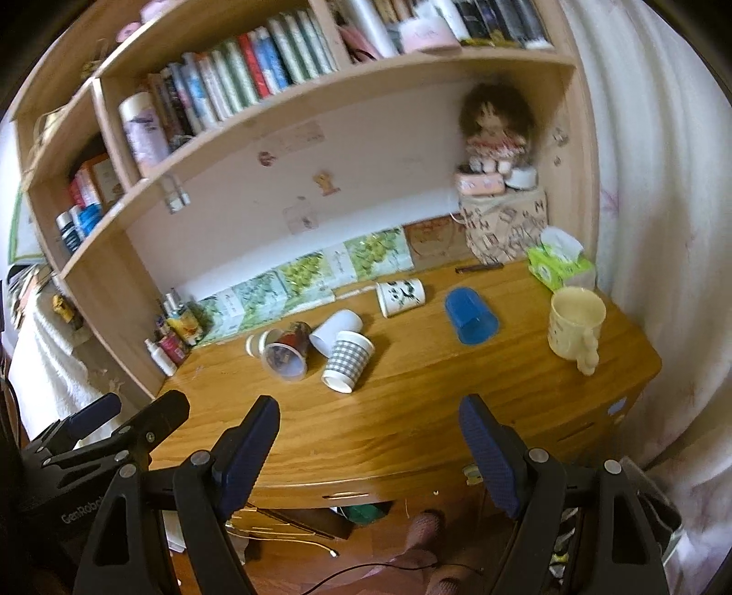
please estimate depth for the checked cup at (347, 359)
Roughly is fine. ~441 mm
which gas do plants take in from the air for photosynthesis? carbon dioxide
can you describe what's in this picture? two black robot grippers reach toward a wooden desk with several cups on it, below a shelf of books and beside a pale curtain.
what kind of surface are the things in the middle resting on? a wooden desk
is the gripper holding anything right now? no, nothing
